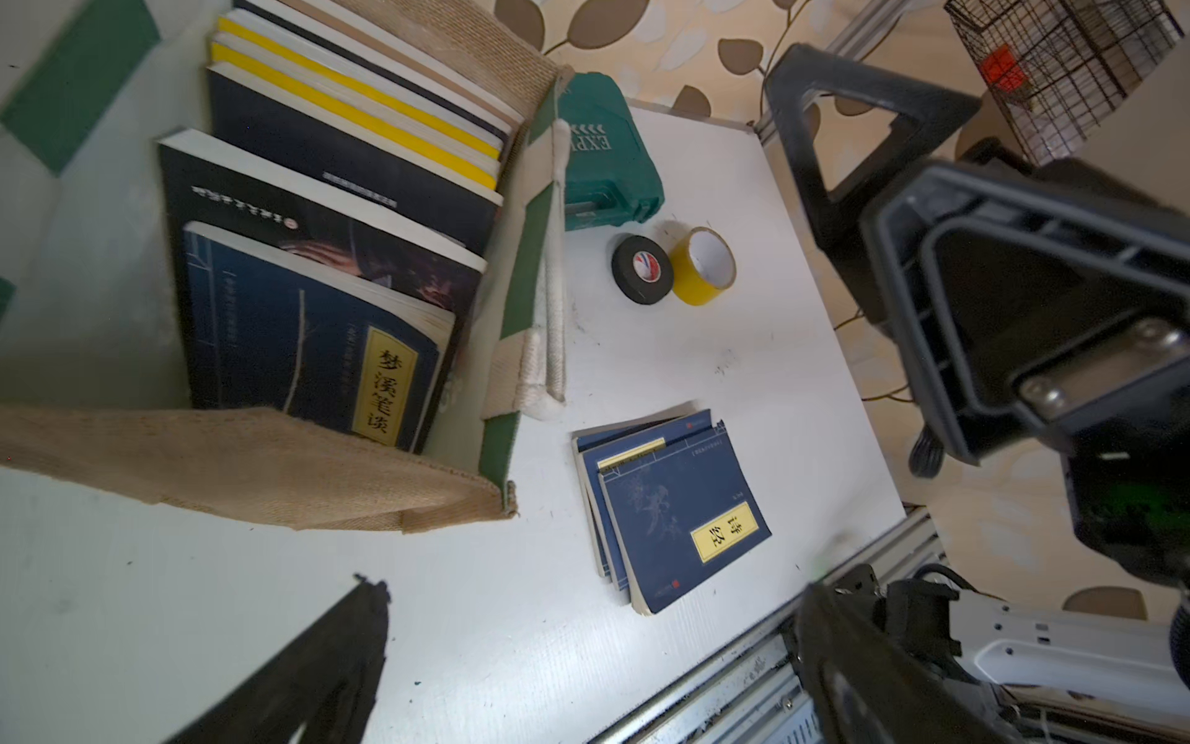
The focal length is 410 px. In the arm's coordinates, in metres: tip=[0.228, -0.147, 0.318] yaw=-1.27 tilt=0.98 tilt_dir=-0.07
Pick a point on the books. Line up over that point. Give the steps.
Books: pixel (683, 514)
Where the gripper would land: (417, 577)
Error right in the image ≈ 0.250 m
Error up in the image ≈ 0.053 m
Image right, in the arm's axes = (cos(yaw), sin(yaw)) = (cos(-1.27), sin(-1.27)) = (0.296, -0.955)
Image up, in the arm's axes = (-sin(yaw), cos(yaw)) = (0.955, 0.296)
Move = error right · image right + error up · image up = 0.250 · (0.296, -0.955) + 0.053 · (0.955, 0.296) = (0.125, -0.223) m
Goal = tip + move = (0.228, -0.147) + (0.125, -0.223) = (0.353, -0.370) m
Distance to move = √(0.125² + (-0.223)²) = 0.256 m
Already lined up (within 0.02 m)? 0.256 ≥ 0.02, so no
